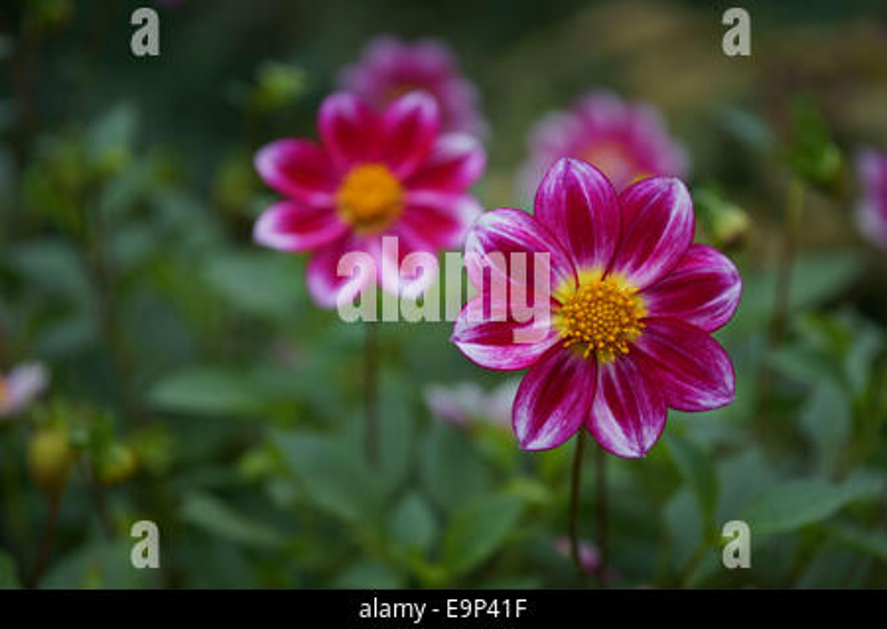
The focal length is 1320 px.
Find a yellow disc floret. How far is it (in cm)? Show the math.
Location: (600, 316)
Opposite edges: (554, 320), (645, 312)
Size in the image = √((645 - 554)² + (320 - 312)²) = 91 px
True size ≈ 2.2 cm
Distance = focal length × true size / size in the image = 1320 × 2.2 / 91 = 31.9 cm
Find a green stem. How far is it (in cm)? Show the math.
Location: (576, 507)
Opposite edges: (580, 580), (582, 428)
Size in the image = √((582 - 580)² + (580 - 428)²) = 152 px
True size ≈ 3.7 cm
Distance = focal length × true size / size in the image = 1320 × 3.7 / 152 = 32.1 cm
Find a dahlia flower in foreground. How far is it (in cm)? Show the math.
Location: (604, 310)
Opposite edges: (545, 180), (655, 440)
Size in the image = √((655 - 545)² + (440 - 180)²) = 282 px
True size ≈ 6.7 cm
Distance = focal length × true size / size in the image = 1320 × 6.7 / 282 = 31.4 cm
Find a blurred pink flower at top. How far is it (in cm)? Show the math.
Location: (369, 192)
Opposite edges: (255, 239), (479, 146)
Size in the image = √((479 - 255)² + (239 - 146)²) = 243 px
True size ≈ 7.4 cm
Distance = focal length × true size / size in the image = 1320 × 7.4 / 243 = 40.2 cm
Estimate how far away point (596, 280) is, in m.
0.32
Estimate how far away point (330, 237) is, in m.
0.39
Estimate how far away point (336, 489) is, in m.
0.39
